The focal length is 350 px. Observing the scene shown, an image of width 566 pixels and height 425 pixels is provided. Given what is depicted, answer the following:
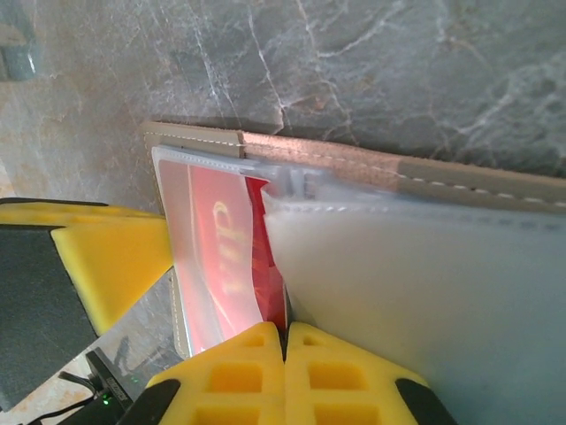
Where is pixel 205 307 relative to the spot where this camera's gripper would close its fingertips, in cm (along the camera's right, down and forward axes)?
(-2.9, 0.0, 3.0)

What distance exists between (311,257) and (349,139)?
0.028m

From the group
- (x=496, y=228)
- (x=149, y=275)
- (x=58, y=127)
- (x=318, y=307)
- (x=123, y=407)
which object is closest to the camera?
(x=496, y=228)

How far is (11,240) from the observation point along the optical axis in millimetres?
93

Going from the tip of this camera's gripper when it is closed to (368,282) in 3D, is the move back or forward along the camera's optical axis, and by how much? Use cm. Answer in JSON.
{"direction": "back", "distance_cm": 2.3}

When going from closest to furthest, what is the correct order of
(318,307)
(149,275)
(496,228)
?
(496,228) → (318,307) → (149,275)

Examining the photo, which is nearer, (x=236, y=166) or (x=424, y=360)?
(x=424, y=360)

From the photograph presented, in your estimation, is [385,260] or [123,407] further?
[123,407]

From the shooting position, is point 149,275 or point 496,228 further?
point 149,275

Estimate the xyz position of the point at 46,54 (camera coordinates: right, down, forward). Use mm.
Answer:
(-128, -83, 183)

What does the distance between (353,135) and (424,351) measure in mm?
44

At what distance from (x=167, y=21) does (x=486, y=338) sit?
0.109 m

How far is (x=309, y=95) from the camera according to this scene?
2.82 inches

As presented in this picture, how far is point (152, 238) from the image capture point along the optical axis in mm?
121

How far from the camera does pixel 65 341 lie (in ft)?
0.338

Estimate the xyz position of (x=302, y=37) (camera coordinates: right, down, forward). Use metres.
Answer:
(0.003, -0.034, 0.068)

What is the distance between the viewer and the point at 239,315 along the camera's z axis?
106mm

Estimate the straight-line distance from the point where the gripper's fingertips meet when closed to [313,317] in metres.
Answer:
0.014

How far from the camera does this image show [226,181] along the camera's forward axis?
9.3 cm

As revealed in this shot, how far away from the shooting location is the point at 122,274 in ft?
0.363

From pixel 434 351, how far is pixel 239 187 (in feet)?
0.189

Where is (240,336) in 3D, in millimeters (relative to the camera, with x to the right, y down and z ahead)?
(-11, 29, 80)

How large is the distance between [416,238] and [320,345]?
3.3 cm

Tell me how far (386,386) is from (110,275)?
86mm

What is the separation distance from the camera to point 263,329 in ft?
0.275

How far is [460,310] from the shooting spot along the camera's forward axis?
6.0cm

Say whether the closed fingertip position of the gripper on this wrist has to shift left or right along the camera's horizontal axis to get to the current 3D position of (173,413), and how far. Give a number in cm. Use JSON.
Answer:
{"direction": "left", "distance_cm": 1.8}
